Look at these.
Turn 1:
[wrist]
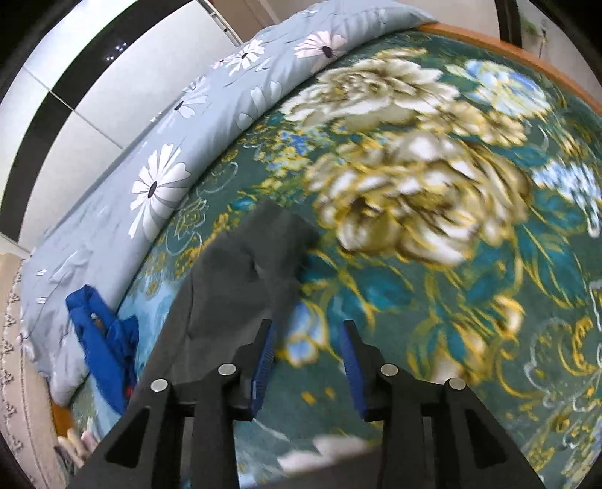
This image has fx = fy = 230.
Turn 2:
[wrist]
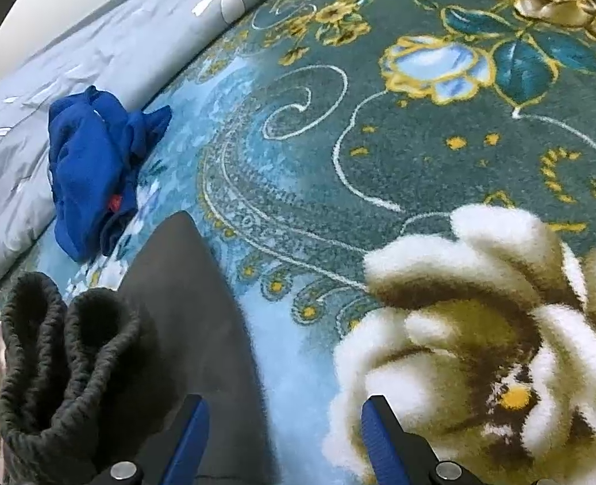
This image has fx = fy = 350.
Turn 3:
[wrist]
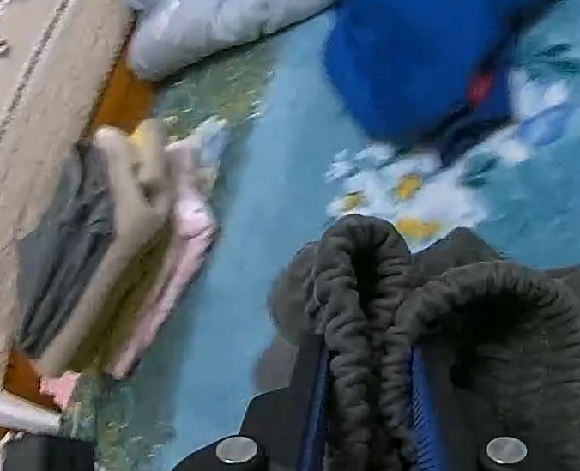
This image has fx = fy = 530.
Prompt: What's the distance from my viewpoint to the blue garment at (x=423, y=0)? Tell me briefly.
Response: 32.9 centimetres, roughly.

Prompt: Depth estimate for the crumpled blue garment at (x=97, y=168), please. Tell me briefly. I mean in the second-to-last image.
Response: Roughly 35.2 centimetres from the viewpoint.

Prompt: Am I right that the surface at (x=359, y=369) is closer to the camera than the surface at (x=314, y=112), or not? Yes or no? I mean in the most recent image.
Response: Yes

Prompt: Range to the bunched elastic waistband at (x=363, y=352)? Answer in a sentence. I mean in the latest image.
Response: Its depth is about 11.2 centimetres.

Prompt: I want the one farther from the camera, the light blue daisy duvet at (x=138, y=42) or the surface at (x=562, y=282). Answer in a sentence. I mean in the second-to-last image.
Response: It would be the light blue daisy duvet at (x=138, y=42).

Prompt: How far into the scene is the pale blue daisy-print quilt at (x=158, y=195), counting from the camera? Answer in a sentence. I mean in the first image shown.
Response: It's roughly 34.1 centimetres from the lens.

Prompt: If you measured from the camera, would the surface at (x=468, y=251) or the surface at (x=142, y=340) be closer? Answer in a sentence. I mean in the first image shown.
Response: I'd say the surface at (x=468, y=251).

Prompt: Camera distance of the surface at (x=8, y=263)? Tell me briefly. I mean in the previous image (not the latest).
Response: Approximately 67.9 centimetres.

